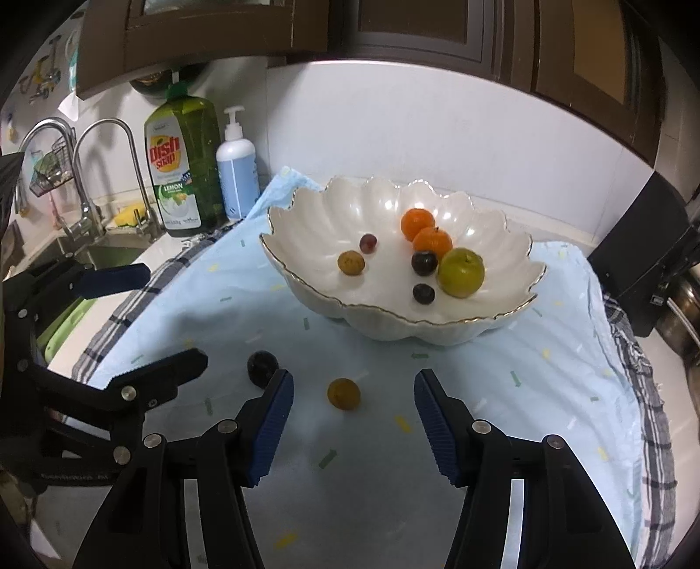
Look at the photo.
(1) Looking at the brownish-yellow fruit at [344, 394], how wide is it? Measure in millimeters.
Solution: Roughly 24 mm
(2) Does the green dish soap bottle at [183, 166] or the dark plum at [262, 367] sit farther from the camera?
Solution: The green dish soap bottle
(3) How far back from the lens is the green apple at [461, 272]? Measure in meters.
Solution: Roughly 0.239 m
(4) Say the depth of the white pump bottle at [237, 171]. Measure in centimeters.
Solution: Roughly 32.7 cm
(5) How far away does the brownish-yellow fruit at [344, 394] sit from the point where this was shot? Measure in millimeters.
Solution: Roughly 175 mm
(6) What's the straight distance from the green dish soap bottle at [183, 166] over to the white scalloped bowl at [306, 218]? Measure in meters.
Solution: Roughly 0.202 m
